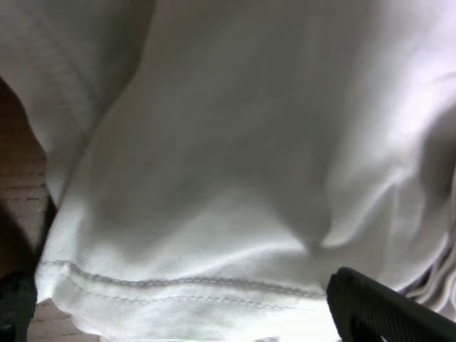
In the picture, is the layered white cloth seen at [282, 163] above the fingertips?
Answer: yes
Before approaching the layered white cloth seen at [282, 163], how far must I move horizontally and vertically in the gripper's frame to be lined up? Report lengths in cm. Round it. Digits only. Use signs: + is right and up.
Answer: (+3, +3)
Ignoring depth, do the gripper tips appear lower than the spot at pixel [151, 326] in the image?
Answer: no
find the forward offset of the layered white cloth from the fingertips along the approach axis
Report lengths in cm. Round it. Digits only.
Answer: 2
